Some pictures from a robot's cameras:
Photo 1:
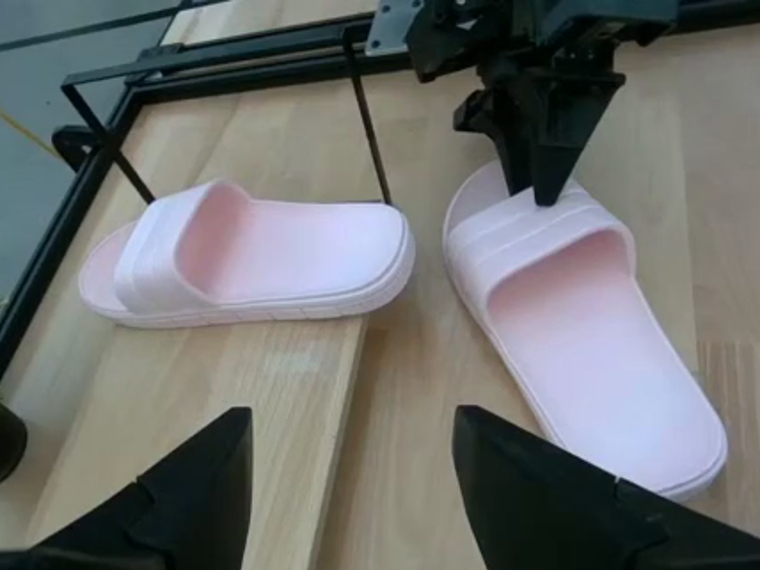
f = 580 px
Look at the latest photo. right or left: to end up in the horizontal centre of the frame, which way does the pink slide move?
left

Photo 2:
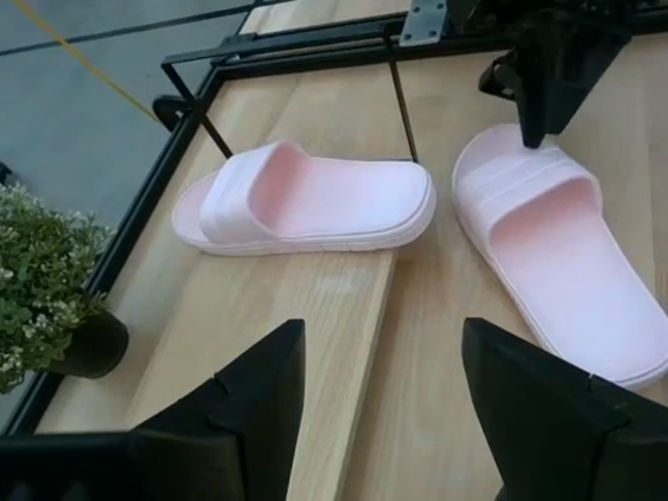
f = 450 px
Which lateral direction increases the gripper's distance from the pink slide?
left

